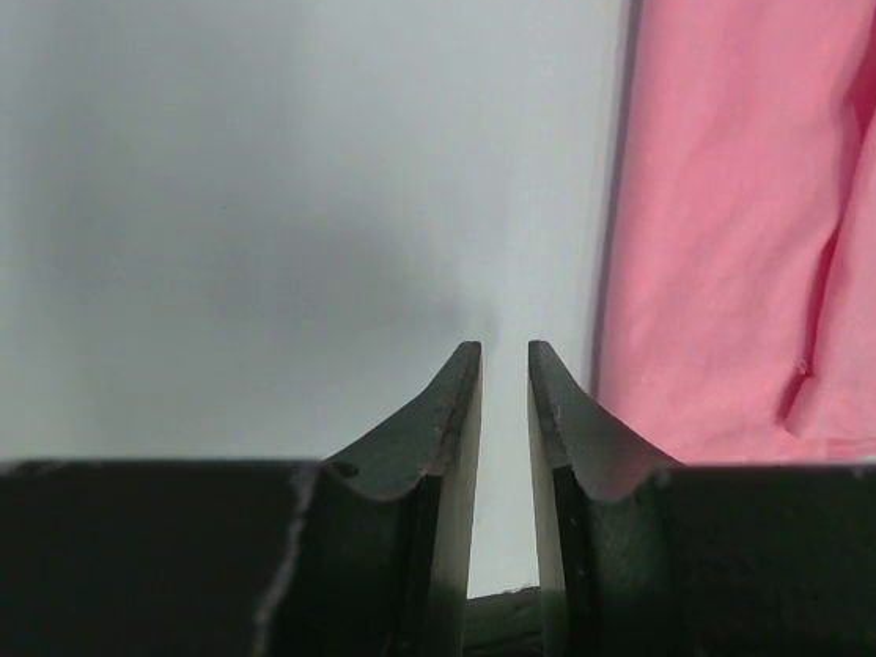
**Question:** how much to nudge the hand left or right for the pink t-shirt @ (755, 186)
(A) 8.4 centimetres right
(B) 8.4 centimetres left
**Answer:** A

**Question:** Would a 3 centimetres advance of the TCP along its approach vector fall short of the pink t-shirt @ (755, 186)?
(A) No
(B) Yes
**Answer:** B

